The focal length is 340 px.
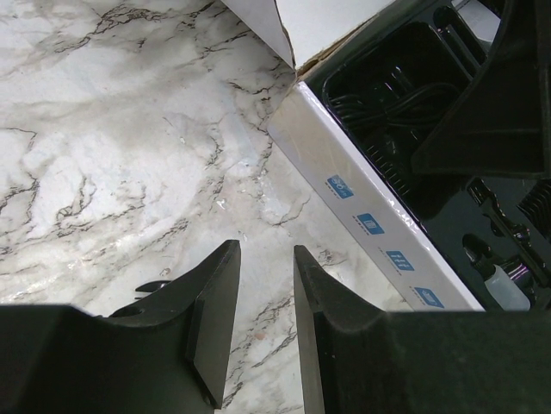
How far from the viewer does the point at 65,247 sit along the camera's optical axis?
18.2 cm

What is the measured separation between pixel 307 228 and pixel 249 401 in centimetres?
11.0

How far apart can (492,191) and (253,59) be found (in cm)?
17.8

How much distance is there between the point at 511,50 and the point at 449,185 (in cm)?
7.5

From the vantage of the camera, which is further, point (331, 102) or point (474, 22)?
point (474, 22)

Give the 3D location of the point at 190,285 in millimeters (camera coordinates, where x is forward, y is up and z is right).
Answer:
(94, -21, -24)

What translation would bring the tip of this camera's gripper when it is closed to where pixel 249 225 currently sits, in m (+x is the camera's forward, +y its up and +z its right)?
(0.064, 0.010, -0.012)

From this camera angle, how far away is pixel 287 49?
167 mm

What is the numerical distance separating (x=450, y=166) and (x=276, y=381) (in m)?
0.164

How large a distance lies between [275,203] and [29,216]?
0.139m

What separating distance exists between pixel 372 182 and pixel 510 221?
0.345ft

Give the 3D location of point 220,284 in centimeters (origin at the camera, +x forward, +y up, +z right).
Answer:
(10.1, -2.2, -1.7)

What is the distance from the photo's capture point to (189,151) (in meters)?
0.209

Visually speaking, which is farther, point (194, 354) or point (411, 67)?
point (411, 67)

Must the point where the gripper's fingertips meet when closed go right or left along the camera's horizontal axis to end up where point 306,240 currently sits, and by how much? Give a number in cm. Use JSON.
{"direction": "right", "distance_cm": 2.6}

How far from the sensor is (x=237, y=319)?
0.202m

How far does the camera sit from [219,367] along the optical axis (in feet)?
0.332

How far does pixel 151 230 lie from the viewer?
196 mm

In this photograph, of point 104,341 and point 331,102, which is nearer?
point 104,341

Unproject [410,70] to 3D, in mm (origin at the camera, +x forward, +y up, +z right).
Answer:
(214, 90, 85)

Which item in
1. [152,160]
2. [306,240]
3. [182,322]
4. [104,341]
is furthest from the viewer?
[306,240]

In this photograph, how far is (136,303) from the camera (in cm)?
8.2

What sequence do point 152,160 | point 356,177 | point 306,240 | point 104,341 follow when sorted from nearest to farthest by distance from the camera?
point 104,341, point 356,177, point 152,160, point 306,240

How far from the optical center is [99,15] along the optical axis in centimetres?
20.6

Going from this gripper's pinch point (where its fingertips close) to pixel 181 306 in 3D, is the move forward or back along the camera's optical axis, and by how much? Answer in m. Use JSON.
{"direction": "back", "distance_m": 0.071}

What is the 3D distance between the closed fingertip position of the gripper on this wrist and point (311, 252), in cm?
8.0

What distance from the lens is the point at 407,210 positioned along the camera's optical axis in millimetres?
176
